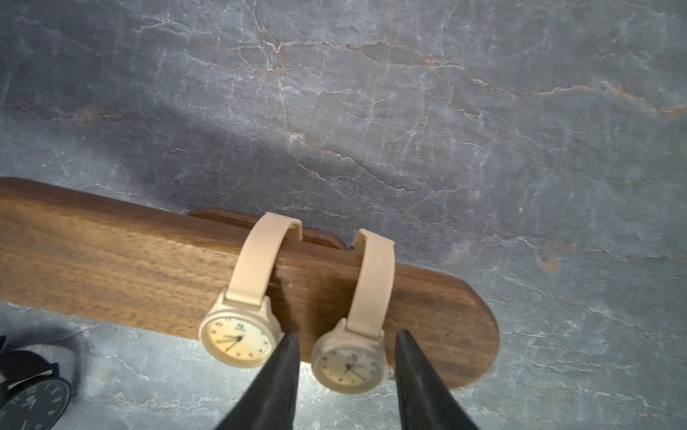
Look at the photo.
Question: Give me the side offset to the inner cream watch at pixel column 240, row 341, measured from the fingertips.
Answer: 43 mm to the left or so.

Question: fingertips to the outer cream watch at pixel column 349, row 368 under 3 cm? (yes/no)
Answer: Yes.

